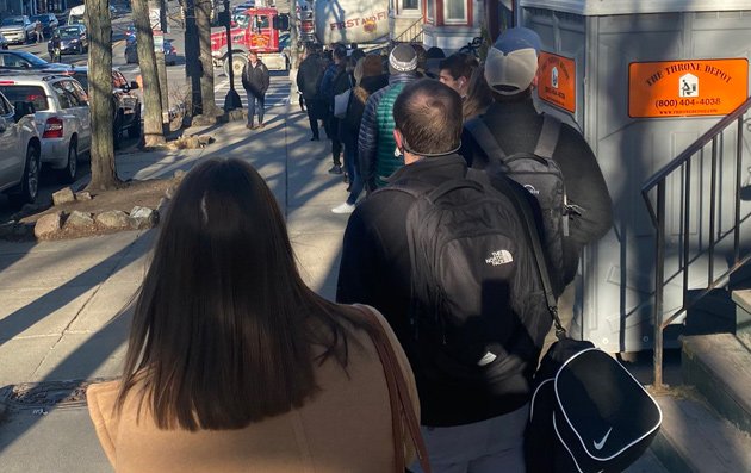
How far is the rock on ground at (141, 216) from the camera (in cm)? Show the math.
Opposite edges: (128, 217), (158, 217)
Physical size ≈ 32.4 cm
Size in the image = 158 − 128 = 30 px
Focal length ≈ 1110 px
Distance = focal length × physical size ÷ size in the image = 1110 × 32.4 ÷ 30 = 1198.8 cm
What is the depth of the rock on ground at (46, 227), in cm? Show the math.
Opposite edges: (34, 225), (61, 225)
Physical size ≈ 28.8 cm
Size in the image = 61 − 34 = 27 px
Distance = focal length × physical size ÷ size in the image = 1110 × 28.8 ÷ 27 = 1184.0 cm
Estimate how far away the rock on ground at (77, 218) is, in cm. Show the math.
Opposite edges: (65, 220), (93, 224)
Physical size ≈ 30.8 cm
Size in the image = √((93 − 65)² + (224 − 220)²) = 28 px
Distance = focal length × physical size ÷ size in the image = 1110 × 30.8 ÷ 28 = 1221.0 cm
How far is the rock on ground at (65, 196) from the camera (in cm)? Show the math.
Opposite edges: (52, 199), (74, 193)
Physical size ≈ 29.0 cm
Size in the image = √((74 − 52)² + (199 − 193)²) = 23 px
Distance = focal length × physical size ÷ size in the image = 1110 × 29.0 ÷ 23 = 1399.6 cm
